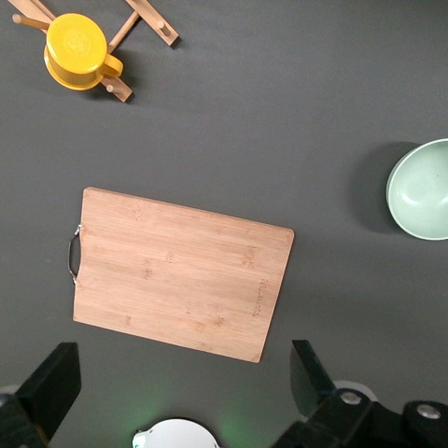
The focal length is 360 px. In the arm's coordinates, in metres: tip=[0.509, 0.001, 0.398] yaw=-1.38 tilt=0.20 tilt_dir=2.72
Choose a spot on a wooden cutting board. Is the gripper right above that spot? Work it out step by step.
Wooden cutting board: at (174, 274)
Where the gripper would land: (232, 202)
Gap right in the image ≈ -0.094 m
Gap up in the image ≈ -0.115 m
Image right, in the arm's axes = (cos(yaw), sin(yaw)) = (cos(-1.38), sin(-1.38)) = (0.190, -0.982)
Image up, in the arm's axes = (-sin(yaw), cos(yaw)) = (0.982, 0.190)
Move = gap right × image right + gap up × image up = -0.094 × (0.190, -0.982) + (-0.115) × (0.982, 0.190) = (-0.131, 0.070) m
Target = tip + move = (0.509, 0.001) + (-0.131, 0.070) = (0.378, 0.071) m
Distance to move = √((-0.131)² + 0.070²) = 0.149 m
Lined up (within 0.02 m)? 0.149 ≥ 0.02, so no
